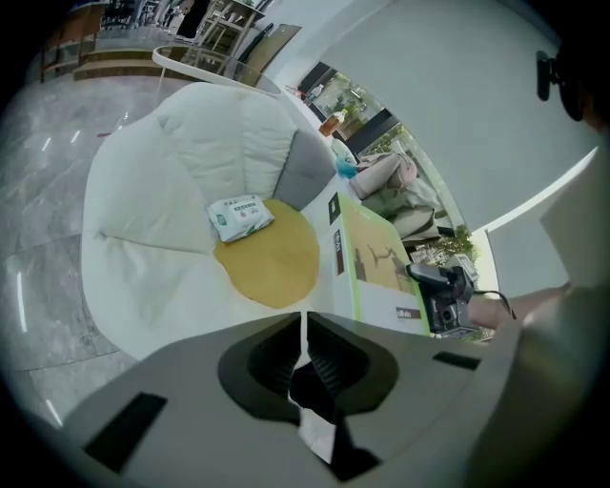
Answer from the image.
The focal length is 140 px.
From the camera's viewpoint, is pixel x=261, y=187 closer in than pixel x=208, y=273?
(A) No
(B) Yes

A

Depth to pixel x=279, y=238, please.
(A) 28 cm
(B) 47 cm

B

I need to know which of pixel x=264, y=245 and pixel x=276, y=297 is farther from the camera.
(A) pixel x=276, y=297
(B) pixel x=264, y=245

B

Tell me the distance between the camera and pixel x=255, y=253.
(A) 26 cm
(B) 39 cm

B

How far is pixel x=211, y=193 from pixel x=264, y=245?
(A) 39 cm
(B) 21 cm

B

